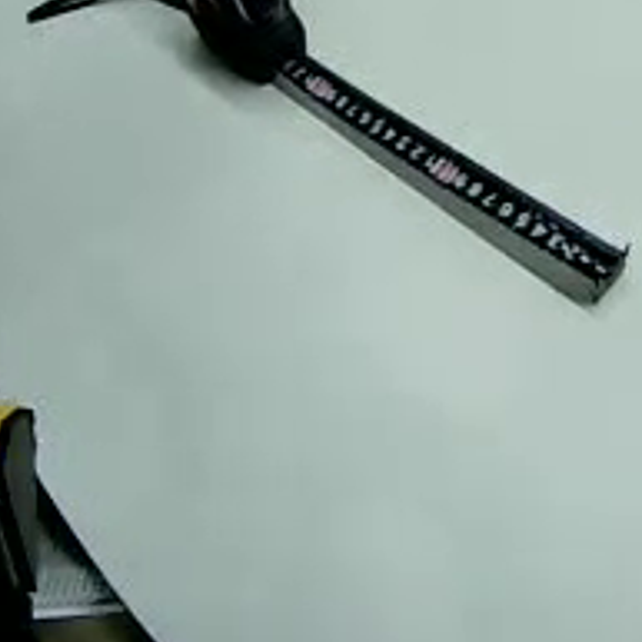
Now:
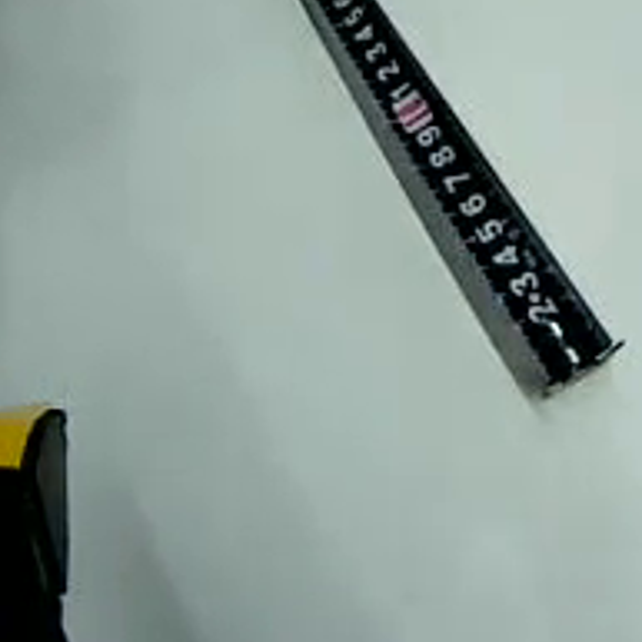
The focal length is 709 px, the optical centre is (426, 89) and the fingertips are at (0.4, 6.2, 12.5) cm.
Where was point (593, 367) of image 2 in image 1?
[618, 271]
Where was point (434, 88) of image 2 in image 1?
[451, 149]
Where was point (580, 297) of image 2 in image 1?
[593, 236]
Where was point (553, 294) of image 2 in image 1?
[576, 240]
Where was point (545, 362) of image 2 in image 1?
[590, 277]
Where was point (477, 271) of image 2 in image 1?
[525, 243]
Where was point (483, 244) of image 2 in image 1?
[523, 228]
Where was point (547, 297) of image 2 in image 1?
[573, 243]
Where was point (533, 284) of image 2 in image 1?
[561, 239]
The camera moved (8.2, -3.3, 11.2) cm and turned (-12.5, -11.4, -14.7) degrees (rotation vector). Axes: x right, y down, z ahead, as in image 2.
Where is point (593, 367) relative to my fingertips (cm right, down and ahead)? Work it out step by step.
In image 1: (618, 271)
Lens distortion: large, but it has little effect on this depth
With the camera's turn undone = (618, 271) rotated by (12.5, 11.4, 14.7) degrees = (732, 183)
Parallax in y = 183 - 367 = -184 px
Pixels from centre = 183 - 89 = 94 px
Depth = (focal length * move down - pixels from centre * move ahead) / parallax = (709 * (-3.3) - 94 * 11.2) / (-184) = (-2339.7 - 1052.8) / (-184) = -3392.5 / (-184) = 18.4 cm
Right of the camera ~ 4.7 cm
Down from the camera ~ 7.8 cm
Offset = (right, down, depth) - fingertips = (4.7, 7.8, 18.4) - (0.4, 6.2, 12.5) = (4.3, 1.6, 5.9) cm
Between the fingers? no
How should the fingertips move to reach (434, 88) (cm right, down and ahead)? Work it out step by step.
In image 1: (451, 149)
Lens distortion: small
With the camera's turn undone = (451, 149) rotated by (12.5, 11.4, 14.7) degrees = (598, 17)
Parallax in x = 598 - 434 = 164 px
Pixels from centre = 598 - 426 = 172 px
Depth = (focal length * move right - pixels from centre * move ahead) / parallax = (709 * 8.2 - 172 * 11.2) / 164 = (5813.8 - 1926.4) / 164 = 3887.4 / 164 = 23.7 cm
Right of the camera = (x - centre x) * depth / focal length = (434 - 426) * 23.7 / 709 = 0.3 cm
Down from the camera = (y - centre y) * depth / focal length = (88 - 89) * 23.7 / 709 = 0.0 cm
Offset = (right, down, depth) - fingertips = (0.3, 0.0, 23.7) - (0.4, 6.2, 12.5) = (-0.1, -6.2, 11.2) cm
Between the fingers? no
